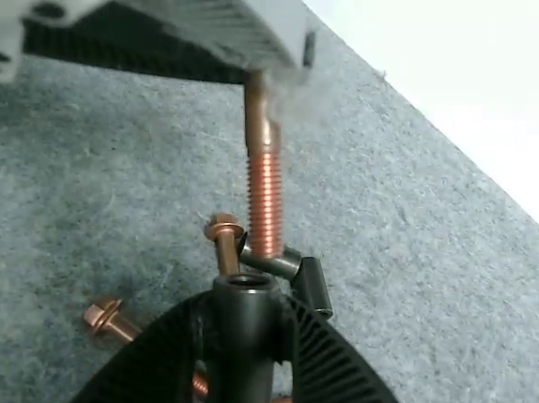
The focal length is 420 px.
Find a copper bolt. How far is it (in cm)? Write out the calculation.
Position in the image: (263, 133)
Edges: (260, 72), (267, 256)
Size in the image = sqrt((267 - 260)^2 + (256 - 72)^2) = 184 px
Real size ≈ 4.8 cm
Distance = focal length * real size / size in the image = 420 * 4.8 / 184 = 11.0 cm
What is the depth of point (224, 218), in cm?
22.8
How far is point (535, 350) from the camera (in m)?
0.289
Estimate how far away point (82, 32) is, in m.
0.104
